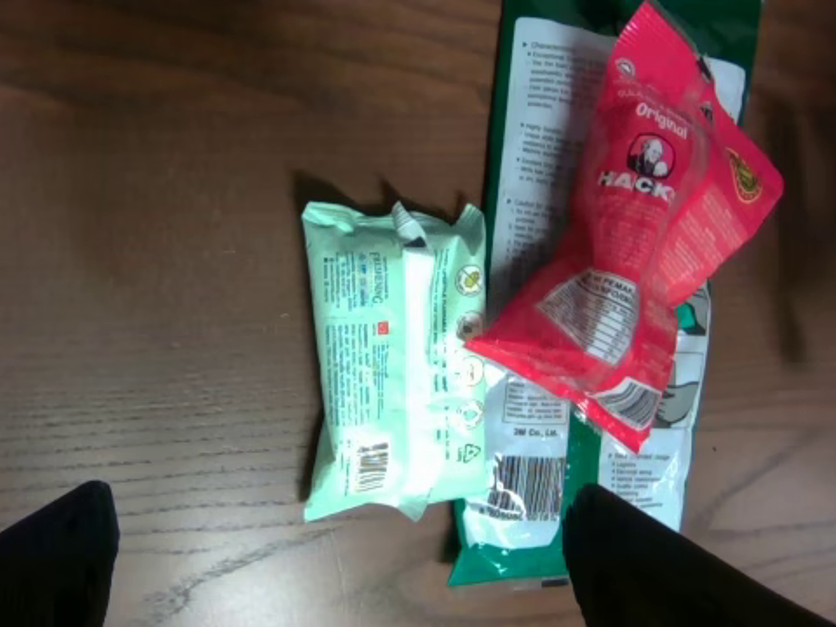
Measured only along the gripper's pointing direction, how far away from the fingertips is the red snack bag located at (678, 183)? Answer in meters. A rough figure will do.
Roughly 0.14 m.

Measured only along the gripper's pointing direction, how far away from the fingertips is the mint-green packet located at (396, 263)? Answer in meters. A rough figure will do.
Roughly 0.14 m.

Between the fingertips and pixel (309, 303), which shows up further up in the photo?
Pixel (309, 303) is further up in the photo.

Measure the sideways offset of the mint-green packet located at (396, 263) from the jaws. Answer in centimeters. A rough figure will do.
Roughly 2 cm right.

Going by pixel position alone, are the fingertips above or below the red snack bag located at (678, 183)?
In the picture, the fingertips are below the red snack bag located at (678, 183).

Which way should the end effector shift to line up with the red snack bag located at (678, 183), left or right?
The answer is right.

